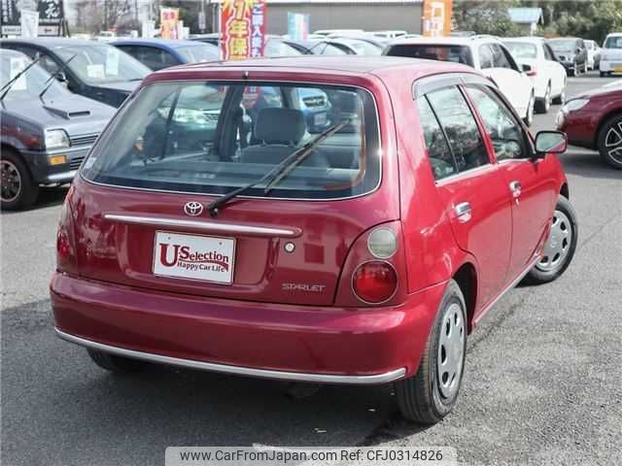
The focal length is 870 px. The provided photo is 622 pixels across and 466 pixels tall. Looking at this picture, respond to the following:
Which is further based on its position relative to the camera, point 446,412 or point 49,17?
point 49,17

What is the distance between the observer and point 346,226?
3350 mm

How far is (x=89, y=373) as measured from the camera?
450cm

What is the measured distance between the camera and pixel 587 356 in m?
4.73

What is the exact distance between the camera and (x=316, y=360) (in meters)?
3.36

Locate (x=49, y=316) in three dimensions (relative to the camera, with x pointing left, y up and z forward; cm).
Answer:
(162, -52, 539)

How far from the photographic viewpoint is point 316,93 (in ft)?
12.4

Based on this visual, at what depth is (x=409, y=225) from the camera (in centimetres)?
344

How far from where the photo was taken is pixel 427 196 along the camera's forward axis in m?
3.63

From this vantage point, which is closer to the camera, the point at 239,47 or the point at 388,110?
the point at 388,110

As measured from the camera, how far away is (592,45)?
4566cm

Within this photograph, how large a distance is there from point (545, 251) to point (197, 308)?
339cm

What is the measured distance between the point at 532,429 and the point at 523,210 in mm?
1521

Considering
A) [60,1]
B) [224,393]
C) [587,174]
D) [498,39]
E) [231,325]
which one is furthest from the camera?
[60,1]

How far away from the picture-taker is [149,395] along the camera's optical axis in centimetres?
422

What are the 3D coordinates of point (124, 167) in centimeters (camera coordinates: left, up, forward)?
(82, 29, 386)

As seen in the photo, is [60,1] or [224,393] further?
[60,1]

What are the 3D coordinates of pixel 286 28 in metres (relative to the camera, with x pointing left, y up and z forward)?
(1.67, 13.81, 58.81)

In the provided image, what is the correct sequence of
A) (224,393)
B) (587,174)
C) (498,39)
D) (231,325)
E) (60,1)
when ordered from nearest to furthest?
(231,325), (224,393), (587,174), (498,39), (60,1)

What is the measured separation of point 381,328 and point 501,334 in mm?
1968

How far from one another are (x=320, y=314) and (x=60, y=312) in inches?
48.5

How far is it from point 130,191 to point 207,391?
1129 mm

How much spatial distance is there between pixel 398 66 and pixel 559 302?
243 centimetres
